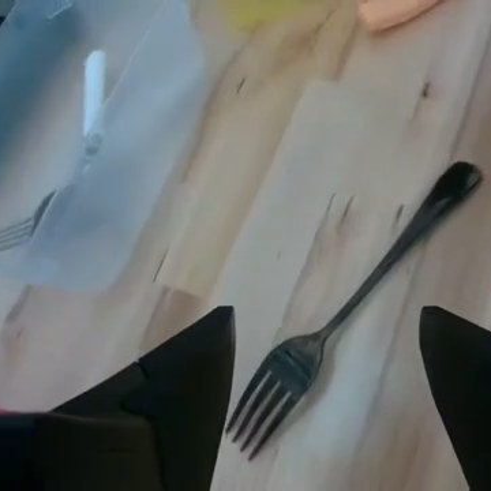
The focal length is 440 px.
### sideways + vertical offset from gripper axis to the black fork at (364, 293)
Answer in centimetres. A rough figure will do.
right: 3 cm; down: 4 cm

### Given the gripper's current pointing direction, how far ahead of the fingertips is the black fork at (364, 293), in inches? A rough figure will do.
4 in

